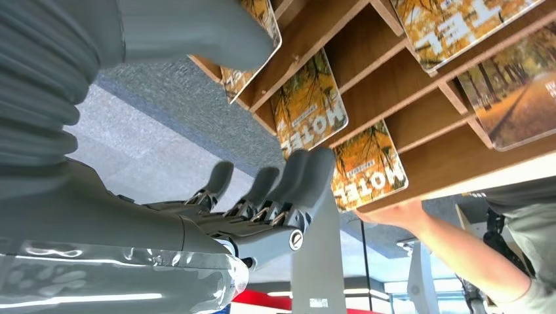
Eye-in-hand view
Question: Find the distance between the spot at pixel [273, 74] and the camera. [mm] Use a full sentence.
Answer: The distance from the camera to the spot at pixel [273, 74] is 178 millimeters.

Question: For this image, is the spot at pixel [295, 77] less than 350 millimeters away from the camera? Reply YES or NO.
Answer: YES

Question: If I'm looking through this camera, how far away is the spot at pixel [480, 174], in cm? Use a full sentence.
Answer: The spot at pixel [480, 174] is at a depth of 15.3 centimeters.

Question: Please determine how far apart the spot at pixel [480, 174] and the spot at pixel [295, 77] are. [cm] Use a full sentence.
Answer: From the spot at pixel [480, 174] to the spot at pixel [295, 77] it is 11.7 centimeters.

